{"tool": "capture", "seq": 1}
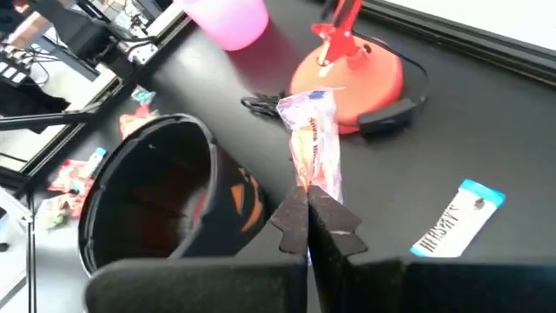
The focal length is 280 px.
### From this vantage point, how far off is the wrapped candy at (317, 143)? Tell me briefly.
Roughly 12.4 centimeters from the viewpoint.

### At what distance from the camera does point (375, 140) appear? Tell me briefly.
33.3 centimeters or so.

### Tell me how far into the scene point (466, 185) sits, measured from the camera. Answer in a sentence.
The camera is 26.1 centimeters from point (466, 185).

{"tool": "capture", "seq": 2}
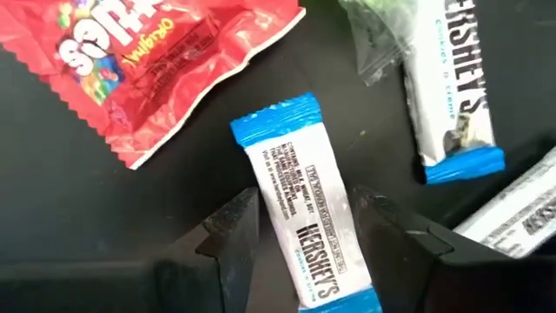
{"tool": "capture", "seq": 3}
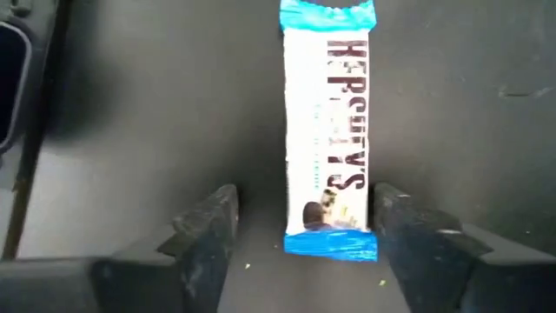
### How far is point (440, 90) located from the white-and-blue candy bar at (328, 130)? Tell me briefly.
Somewhere around 4.5 centimeters.

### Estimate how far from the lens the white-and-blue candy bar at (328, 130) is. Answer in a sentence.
It's 10.0 centimeters away.

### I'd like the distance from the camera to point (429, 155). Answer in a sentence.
I'd estimate 10.6 centimeters.

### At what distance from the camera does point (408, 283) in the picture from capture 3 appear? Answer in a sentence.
It's 8.4 centimeters away.

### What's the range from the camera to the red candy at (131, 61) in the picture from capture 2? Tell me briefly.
Approximately 9.2 centimeters.

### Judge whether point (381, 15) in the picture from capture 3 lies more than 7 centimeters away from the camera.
Yes.

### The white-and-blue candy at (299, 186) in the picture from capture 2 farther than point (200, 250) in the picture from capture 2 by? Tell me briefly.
4.3 centimeters behind.

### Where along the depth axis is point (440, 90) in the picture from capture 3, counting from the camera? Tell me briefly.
Depth: 10.3 centimeters.

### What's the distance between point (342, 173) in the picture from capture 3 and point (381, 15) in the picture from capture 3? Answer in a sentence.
My estimate is 5.9 centimeters.

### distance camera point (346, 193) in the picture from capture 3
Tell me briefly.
Close to 10.2 centimeters.

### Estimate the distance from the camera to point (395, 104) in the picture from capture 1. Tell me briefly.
Somewhere near 30.5 centimeters.

